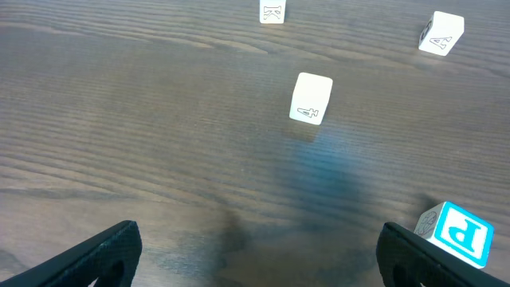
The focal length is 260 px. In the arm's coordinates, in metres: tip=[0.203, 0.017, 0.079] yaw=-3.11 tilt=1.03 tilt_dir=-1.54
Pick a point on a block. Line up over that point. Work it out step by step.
Block: at (452, 228)
Where the gripper would land: (253, 269)
Error right in the picture ≈ 0.122 m
Error up in the picture ≈ 0.019 m
Picture right, in the arm's axes = (cos(yaw), sin(yaw)) = (cos(-3.11), sin(-3.11)) = (-1.000, -0.032)
Picture up, in the arm's axes = (-sin(yaw), cos(yaw)) = (0.032, -1.000)
Move = error right × picture right + error up × picture up = 0.122 × (-1.000, -0.032) + 0.019 × (0.032, -1.000) = (-0.121, -0.023) m
Goal = tip + move = (0.203, 0.017) + (-0.121, -0.023) = (0.082, -0.006) m
Distance to move = √((-0.121)² + (-0.023)²) = 0.123 m
Already lined up (within 0.02 m)? 0.123 ≥ 0.02, so no
